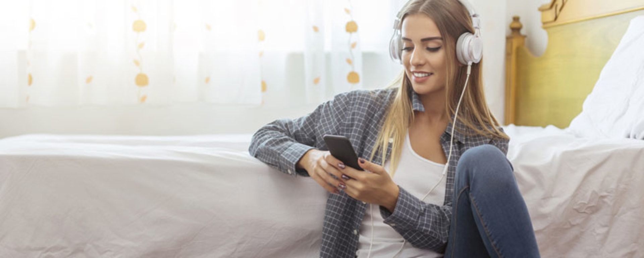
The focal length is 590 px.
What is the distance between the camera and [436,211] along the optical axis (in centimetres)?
104

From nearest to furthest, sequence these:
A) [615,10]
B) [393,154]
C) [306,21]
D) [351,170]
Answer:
[351,170], [393,154], [615,10], [306,21]

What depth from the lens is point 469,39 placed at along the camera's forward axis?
3.64ft

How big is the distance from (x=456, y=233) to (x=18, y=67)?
170 cm

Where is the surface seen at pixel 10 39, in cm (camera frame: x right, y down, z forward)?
(-106, -30, 201)

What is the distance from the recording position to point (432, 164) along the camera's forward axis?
1.13 meters

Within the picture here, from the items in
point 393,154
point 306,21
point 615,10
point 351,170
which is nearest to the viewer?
point 351,170

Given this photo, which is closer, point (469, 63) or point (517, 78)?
point (469, 63)

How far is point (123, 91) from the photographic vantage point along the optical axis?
2.07 meters

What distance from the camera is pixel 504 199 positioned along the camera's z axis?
35.4 inches

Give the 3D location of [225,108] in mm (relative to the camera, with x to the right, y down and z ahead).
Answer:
(-364, -79, 2221)

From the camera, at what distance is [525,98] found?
2.31m

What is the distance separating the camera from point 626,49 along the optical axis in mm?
1618

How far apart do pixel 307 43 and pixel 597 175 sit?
3.90 ft

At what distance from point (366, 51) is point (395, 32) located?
1064 millimetres

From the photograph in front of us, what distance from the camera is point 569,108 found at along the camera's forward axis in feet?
6.70

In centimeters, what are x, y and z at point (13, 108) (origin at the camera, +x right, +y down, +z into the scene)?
(-108, -7, 206)

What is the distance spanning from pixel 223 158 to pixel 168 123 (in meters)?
1.11

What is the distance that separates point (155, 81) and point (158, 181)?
1.06 metres

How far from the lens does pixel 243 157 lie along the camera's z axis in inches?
46.1

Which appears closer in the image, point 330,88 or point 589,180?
point 589,180

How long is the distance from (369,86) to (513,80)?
1.91 ft

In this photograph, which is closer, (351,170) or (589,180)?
(351,170)
